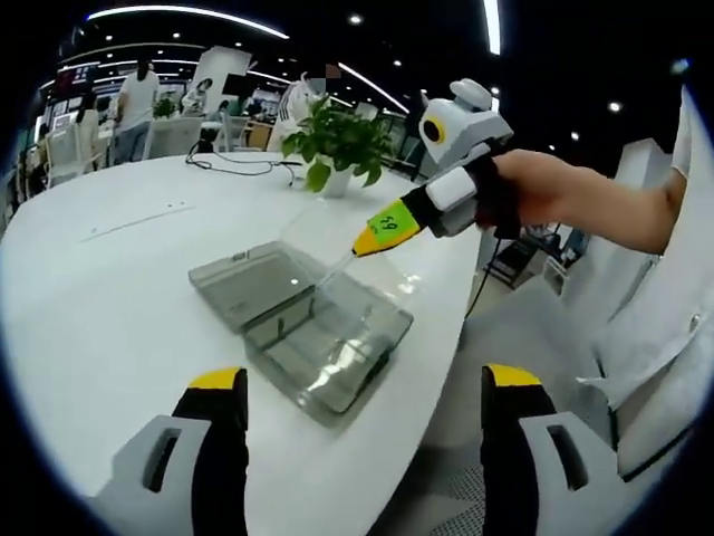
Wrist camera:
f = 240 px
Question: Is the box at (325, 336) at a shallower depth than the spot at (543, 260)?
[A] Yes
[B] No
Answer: [A] Yes

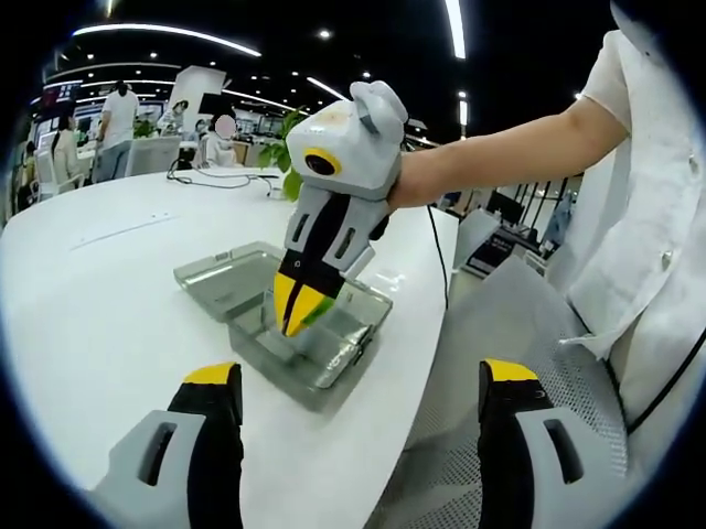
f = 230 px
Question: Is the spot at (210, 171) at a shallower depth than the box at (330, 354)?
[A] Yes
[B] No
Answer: [B] No

